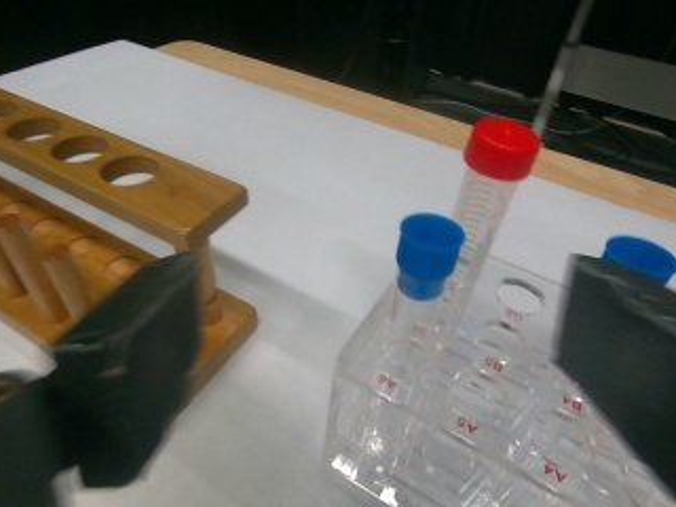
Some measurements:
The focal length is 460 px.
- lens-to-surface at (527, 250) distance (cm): 30
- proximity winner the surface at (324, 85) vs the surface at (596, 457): surface at (596, 457)
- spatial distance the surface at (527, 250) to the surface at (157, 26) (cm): 137
